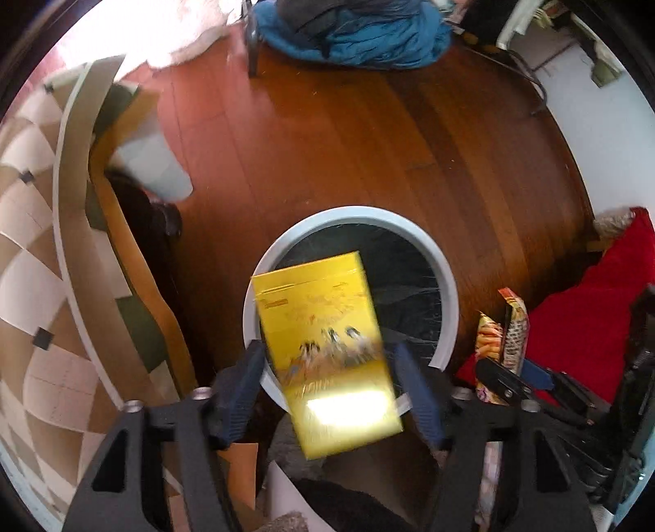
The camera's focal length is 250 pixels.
the yellow box located at (317, 314) span across: 5.0 cm
